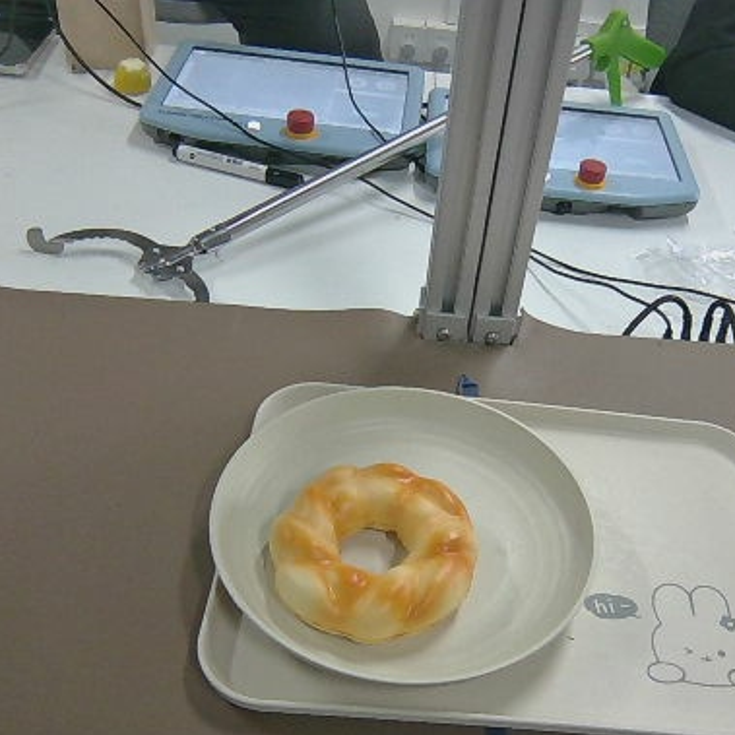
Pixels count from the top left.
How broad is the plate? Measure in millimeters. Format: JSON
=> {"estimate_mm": 195}
